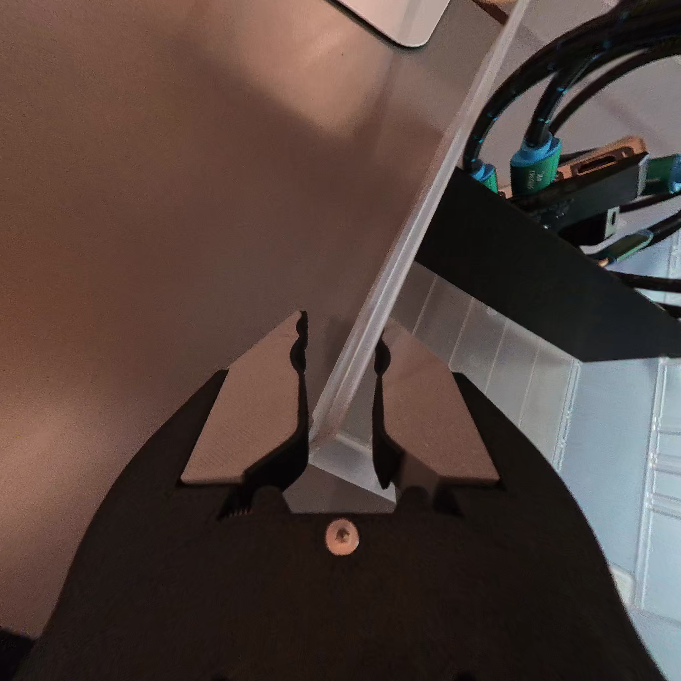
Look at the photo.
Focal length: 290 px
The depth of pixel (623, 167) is 5.4 in.
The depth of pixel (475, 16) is 11.5 in.
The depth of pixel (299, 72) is 8.7 in.
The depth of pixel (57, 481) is 5.5 in.
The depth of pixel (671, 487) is 9.4 in.
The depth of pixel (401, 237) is 4.5 in.
